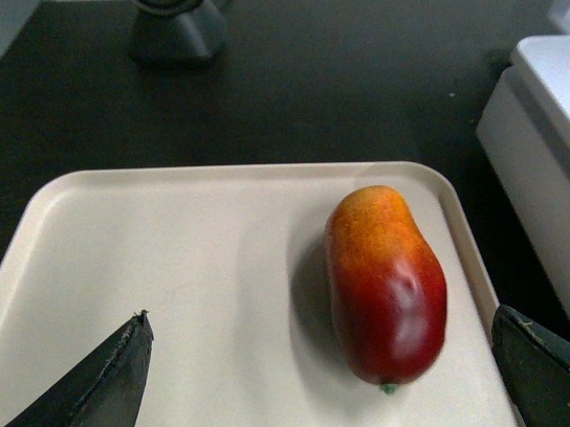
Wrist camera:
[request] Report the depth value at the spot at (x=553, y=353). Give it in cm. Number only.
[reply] 7.9
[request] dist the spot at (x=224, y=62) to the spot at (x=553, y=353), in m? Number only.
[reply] 0.418
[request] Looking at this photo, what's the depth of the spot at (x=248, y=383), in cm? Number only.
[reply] 22.3
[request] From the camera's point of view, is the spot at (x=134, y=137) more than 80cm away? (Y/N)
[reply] N
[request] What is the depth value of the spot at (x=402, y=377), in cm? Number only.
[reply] 18.9
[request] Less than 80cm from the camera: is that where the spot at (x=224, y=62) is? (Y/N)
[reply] Y
